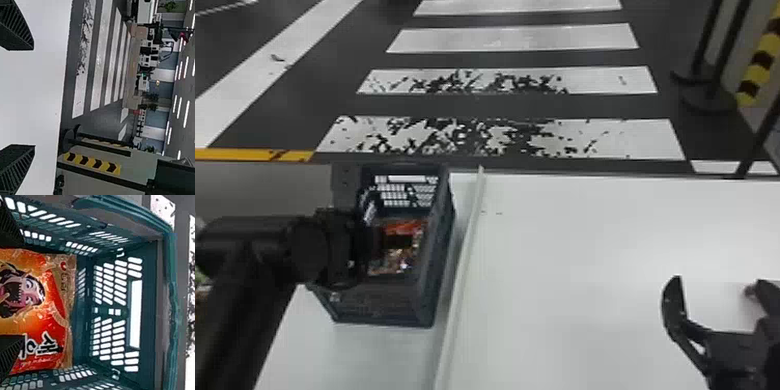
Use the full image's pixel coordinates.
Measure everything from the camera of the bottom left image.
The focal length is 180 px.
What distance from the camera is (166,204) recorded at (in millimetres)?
1834

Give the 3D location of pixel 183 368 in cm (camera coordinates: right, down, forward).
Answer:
(91.5, 81.4, 196.4)

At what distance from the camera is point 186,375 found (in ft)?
6.561

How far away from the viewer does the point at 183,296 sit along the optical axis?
200.4cm

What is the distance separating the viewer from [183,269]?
2000mm

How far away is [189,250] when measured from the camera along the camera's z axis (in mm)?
2100

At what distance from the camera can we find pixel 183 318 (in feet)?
6.494

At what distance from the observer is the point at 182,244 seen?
6.569 ft

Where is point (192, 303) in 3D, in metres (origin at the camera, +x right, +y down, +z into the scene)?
(1.084, 0.128, 2.109)

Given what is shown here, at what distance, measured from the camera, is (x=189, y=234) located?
6.910 ft

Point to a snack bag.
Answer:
(50, 286)
